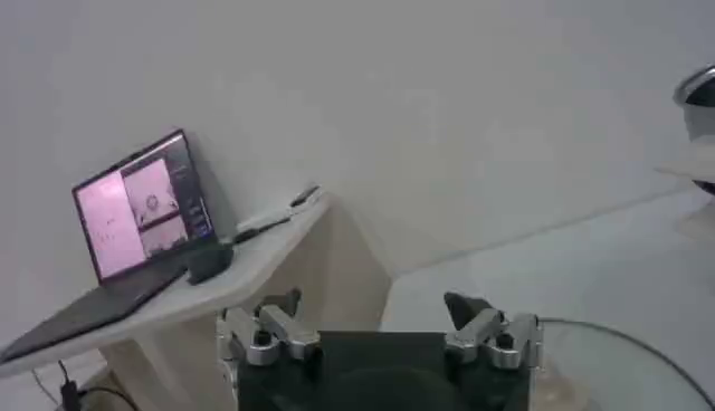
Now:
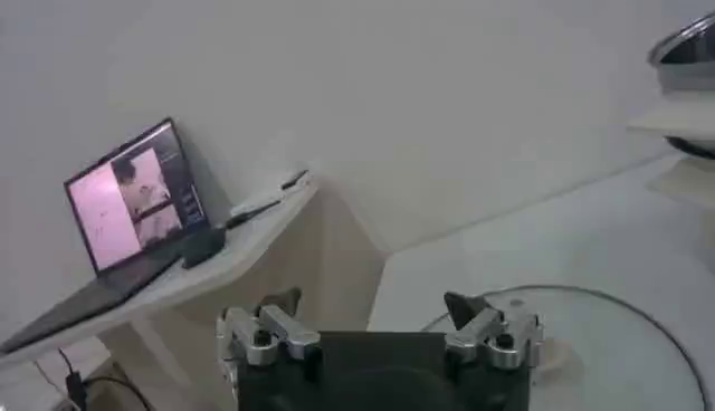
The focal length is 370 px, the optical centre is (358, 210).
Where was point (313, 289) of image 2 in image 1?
[318, 307]
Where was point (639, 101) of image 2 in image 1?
[655, 132]
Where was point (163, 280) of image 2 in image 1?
[168, 295]
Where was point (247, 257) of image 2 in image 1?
[256, 277]
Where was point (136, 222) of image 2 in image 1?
[142, 232]
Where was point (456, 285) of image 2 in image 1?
hidden
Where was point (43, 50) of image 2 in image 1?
[61, 59]
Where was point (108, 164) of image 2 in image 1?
[118, 172]
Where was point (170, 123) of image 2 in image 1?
[181, 134]
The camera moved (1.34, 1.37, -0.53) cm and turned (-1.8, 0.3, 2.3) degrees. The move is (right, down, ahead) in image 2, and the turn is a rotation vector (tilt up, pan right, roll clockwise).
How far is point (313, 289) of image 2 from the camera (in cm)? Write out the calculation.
Match in image 1: (318, 307)
Lens distortion: small
Without the rotation = (318, 307) rotated by (1.8, -0.3, -2.3) degrees = (320, 296)
Parallax in x = 320 - 313 = 7 px, too small to triangulate
Depth ≈ 81.2 cm
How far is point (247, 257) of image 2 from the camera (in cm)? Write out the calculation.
Match in image 1: (256, 277)
Lens distortion: small
Without the rotation = (256, 277) rotated by (1.8, -0.3, -2.3) degrees = (257, 269)
Parallax in y = 269 - 257 = 12 px
Pixels from centre = 269 - 210 = 59 px
Depth = (focal length * move down - pixels from centre * move ahead) / parallax = (370 * 1.37 - 59 * (-0.53)) / 12 = (506.9 - (-31.27)) / 12 = 538.17 / 12 = 44.8 cm
